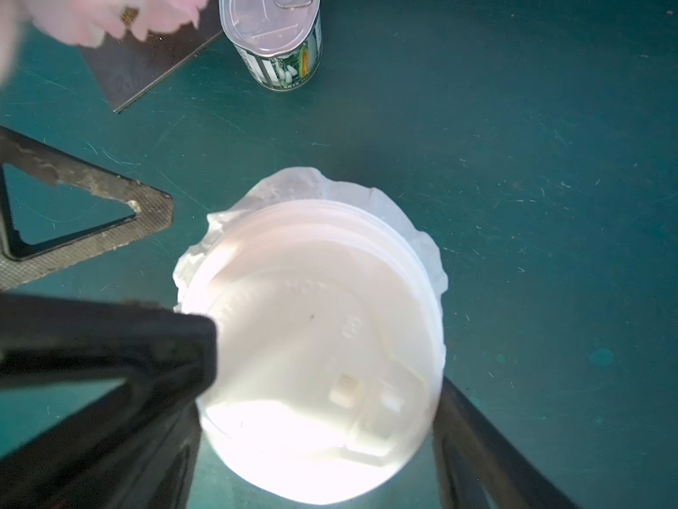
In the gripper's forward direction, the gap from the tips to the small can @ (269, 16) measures 8.0 in.
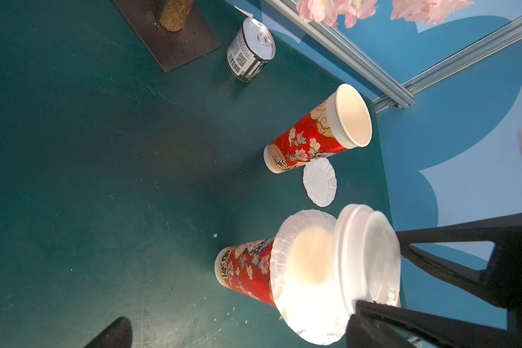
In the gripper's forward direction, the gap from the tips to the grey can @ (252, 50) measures 15.0 in.
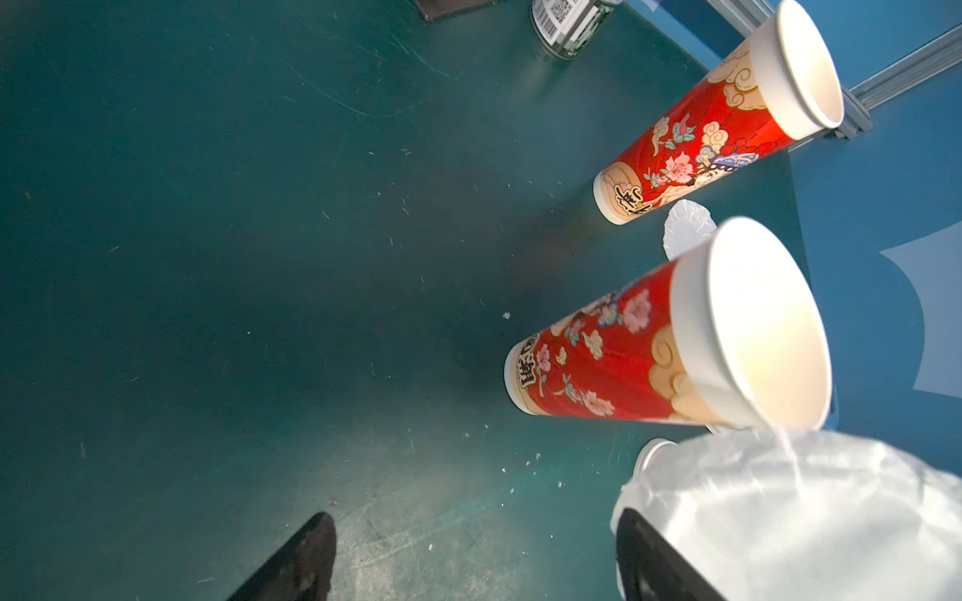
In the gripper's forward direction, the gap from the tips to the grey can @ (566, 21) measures 14.9 in.
